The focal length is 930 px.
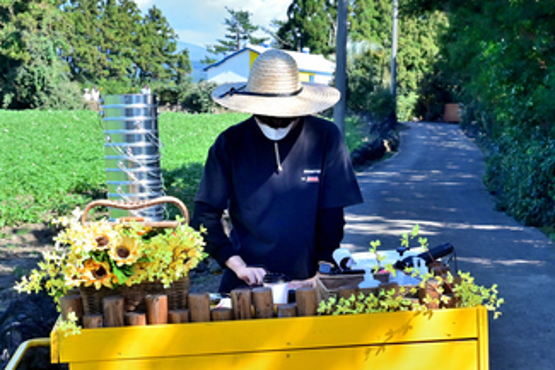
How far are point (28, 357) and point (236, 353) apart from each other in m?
1.21

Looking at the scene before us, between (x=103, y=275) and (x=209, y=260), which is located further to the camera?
(x=209, y=260)

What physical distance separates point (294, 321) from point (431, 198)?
15898mm

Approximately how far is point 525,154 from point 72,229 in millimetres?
14924

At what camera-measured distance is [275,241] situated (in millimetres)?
4544

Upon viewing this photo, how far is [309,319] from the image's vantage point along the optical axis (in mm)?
3535

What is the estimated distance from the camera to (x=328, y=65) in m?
28.9

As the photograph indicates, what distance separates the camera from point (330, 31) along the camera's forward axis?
69717 mm

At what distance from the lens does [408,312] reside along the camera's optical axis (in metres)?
3.54

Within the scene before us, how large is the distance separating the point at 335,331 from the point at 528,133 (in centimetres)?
1568

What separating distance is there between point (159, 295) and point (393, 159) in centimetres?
2947

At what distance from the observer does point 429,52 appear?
7011cm

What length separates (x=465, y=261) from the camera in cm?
1133

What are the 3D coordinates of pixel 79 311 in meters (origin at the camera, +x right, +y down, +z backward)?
(-0.75, 0.49, -3.61)

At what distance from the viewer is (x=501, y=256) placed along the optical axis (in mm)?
11766

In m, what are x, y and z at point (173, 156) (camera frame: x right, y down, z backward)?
(-2.93, -0.80, -26.98)

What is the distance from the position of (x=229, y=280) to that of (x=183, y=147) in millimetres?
25977

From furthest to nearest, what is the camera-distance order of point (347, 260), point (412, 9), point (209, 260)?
point (412, 9) → point (209, 260) → point (347, 260)

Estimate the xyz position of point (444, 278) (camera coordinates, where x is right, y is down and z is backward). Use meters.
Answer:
(0.69, 0.39, -3.76)

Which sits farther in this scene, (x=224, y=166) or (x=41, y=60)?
(x=41, y=60)

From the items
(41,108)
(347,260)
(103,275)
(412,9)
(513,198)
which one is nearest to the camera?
(103,275)

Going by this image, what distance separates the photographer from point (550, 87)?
1497 centimetres

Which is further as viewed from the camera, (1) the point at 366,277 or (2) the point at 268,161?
(2) the point at 268,161
